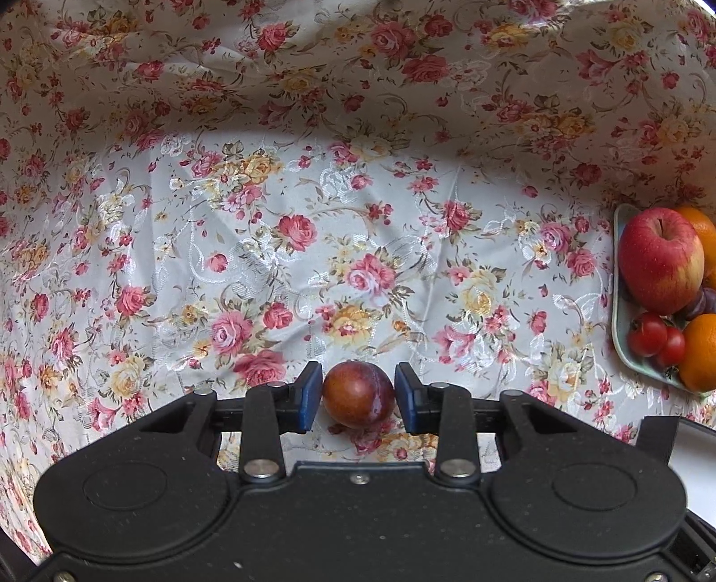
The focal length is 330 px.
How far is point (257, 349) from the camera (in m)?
0.181
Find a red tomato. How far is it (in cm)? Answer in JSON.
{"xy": [647, 332], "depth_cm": 17.3}
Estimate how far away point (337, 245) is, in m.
0.207
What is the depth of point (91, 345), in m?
0.180
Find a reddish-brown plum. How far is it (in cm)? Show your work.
Location: (359, 396)
Endpoints: (358, 361), (358, 428)
Apparent size = 428 - 361 = 67 px
Real size ≈ 3.1 cm
Distance from the camera = focal length × real size / apparent size = 330 × 3.1 / 67 = 15.3 cm
